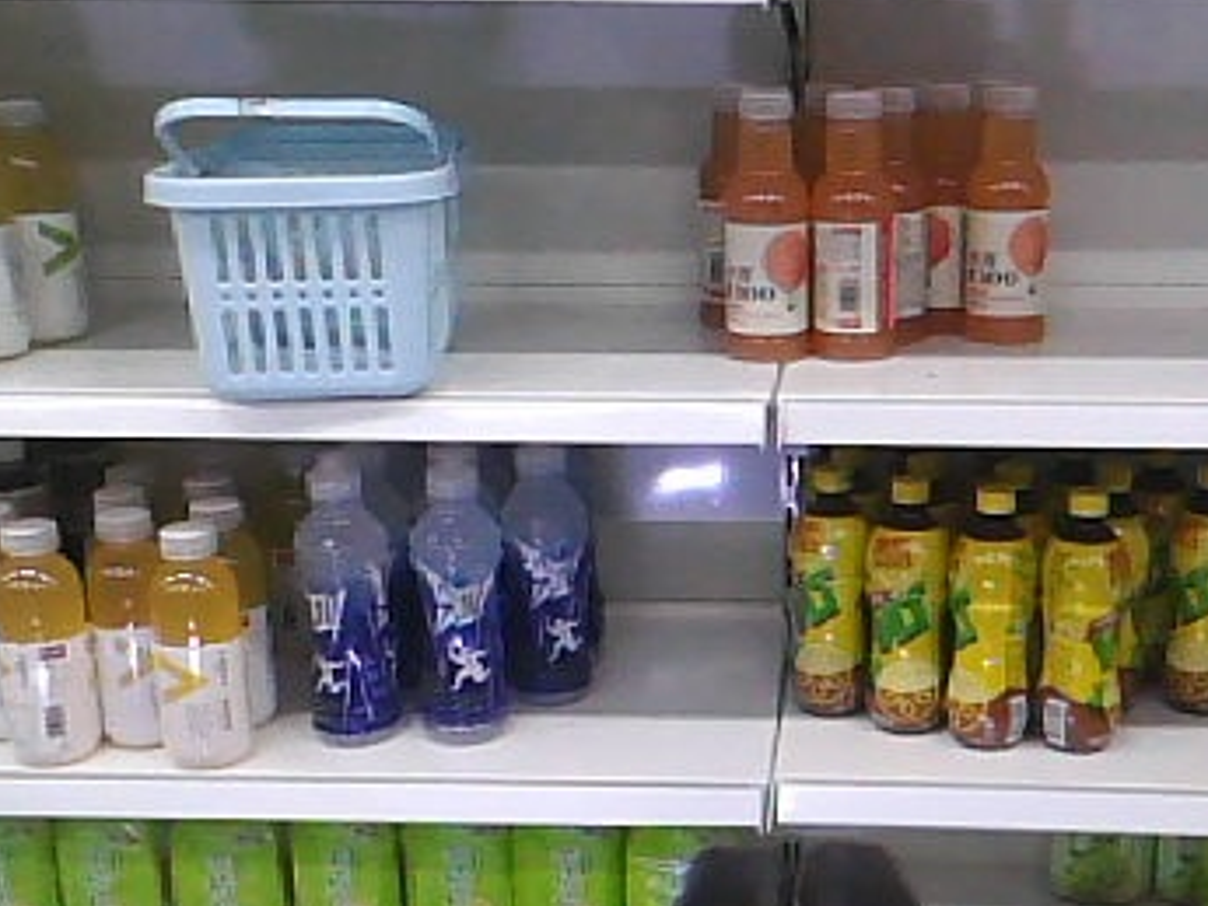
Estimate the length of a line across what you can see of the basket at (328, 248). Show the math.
Real size ≈ 17.9 cm
Opposite edges: (180, 248), (453, 248)
Size in pixels = 453 - 180 = 273 px
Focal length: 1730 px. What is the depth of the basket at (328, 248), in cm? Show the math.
Depth = focal length * real size / size in pixels = 1730 * 17.9 / 273 = 113.4 cm
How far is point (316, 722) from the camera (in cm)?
135.9
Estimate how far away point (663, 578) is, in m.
1.628
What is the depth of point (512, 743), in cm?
136.2
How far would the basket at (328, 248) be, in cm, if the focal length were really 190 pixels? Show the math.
Depth = focal length * real size / size in pixels = 190 * 17.9 / 273 = 12.5 cm
